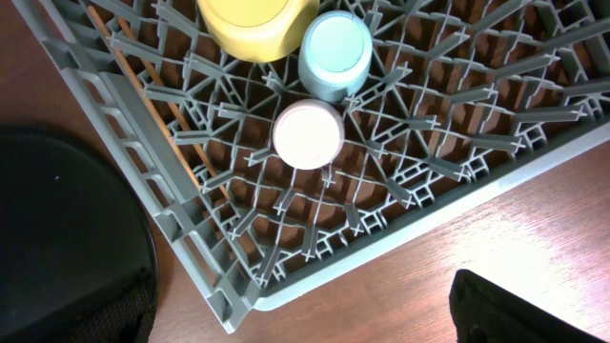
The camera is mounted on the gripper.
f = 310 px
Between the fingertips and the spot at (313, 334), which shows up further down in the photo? the spot at (313, 334)
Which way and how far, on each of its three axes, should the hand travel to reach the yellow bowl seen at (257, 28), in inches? left by 2 inches, then up by 3 inches, then forward by 9 inches
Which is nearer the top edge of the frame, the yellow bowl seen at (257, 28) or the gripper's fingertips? the yellow bowl seen at (257, 28)
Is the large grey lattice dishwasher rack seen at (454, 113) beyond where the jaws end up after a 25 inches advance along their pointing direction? no
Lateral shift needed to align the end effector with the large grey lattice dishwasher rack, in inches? right by 7 inches
